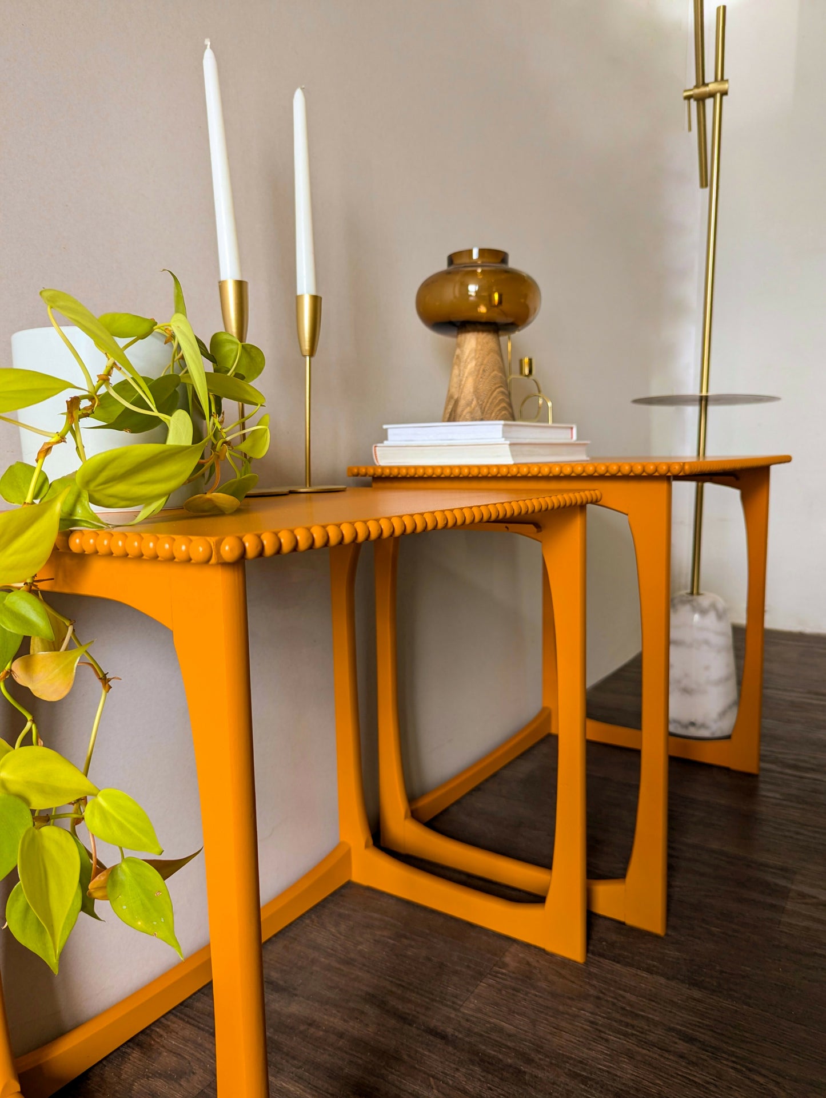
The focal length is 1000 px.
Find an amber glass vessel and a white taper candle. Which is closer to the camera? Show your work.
Amber glass vessel: at (477, 293), depth ≈ 131.2 cm
White taper candle: at (219, 170), depth ≈ 99.4 cm
Depths: 99.4 < 131.2
Closer to the camera: white taper candle
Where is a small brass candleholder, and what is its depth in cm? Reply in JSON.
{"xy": [238, 331], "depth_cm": 103.9}
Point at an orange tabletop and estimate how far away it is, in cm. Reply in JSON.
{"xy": [312, 520], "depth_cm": 77.9}
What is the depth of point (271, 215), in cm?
125.7
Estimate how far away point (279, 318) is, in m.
1.275
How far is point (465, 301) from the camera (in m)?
1.314
